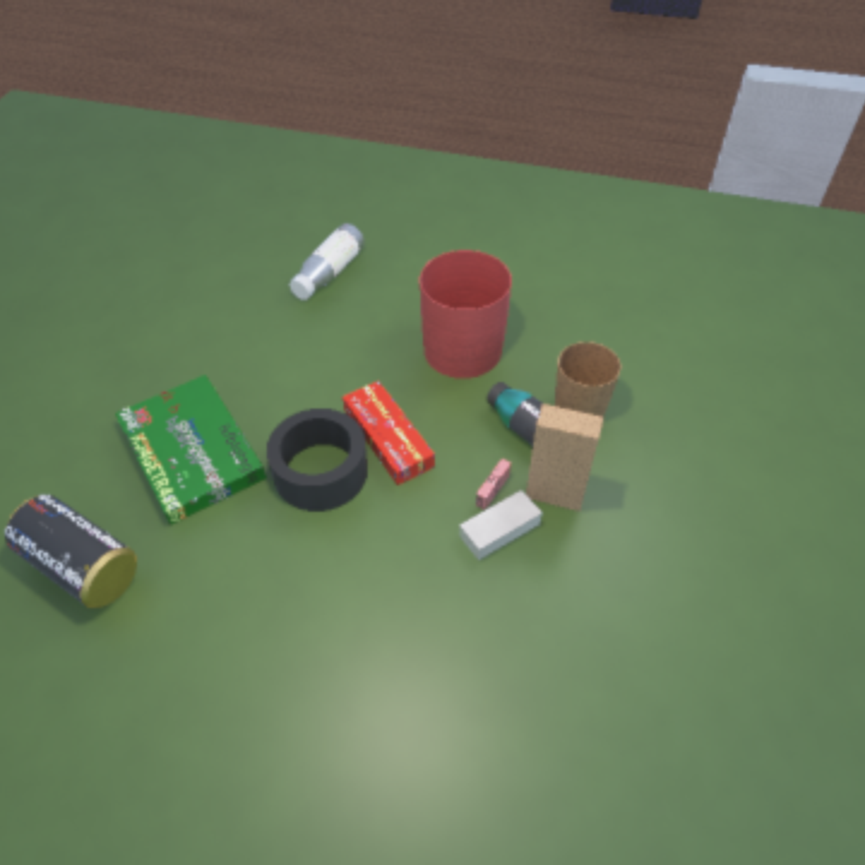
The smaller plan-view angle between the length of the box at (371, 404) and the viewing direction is 31 degrees.
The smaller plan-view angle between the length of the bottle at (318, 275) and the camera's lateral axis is 61 degrees.
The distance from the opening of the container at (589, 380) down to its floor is 7.2 cm.
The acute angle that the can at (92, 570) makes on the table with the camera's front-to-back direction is 57 degrees.
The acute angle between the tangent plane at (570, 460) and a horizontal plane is 90 degrees.
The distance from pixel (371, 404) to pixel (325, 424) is 6.3 cm.
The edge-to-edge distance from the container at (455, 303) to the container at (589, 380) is 7.9 cm.
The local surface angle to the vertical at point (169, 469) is 90 degrees.
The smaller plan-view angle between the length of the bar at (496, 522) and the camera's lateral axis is 34 degrees.
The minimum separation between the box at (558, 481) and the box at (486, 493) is 2.3 cm.
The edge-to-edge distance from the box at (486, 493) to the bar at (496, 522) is 1.1 cm.
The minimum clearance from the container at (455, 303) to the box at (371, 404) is 7.6 cm.
